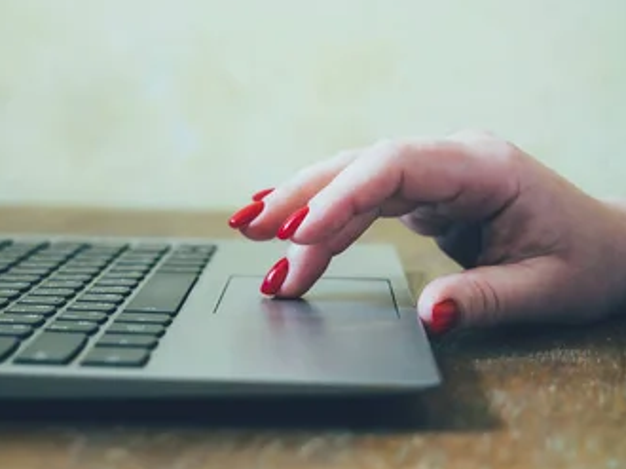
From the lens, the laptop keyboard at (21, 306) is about 50 centimeters away.
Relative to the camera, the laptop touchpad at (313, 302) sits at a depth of 53 centimeters.
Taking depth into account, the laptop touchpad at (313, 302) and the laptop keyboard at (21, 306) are 12 centimeters apart.
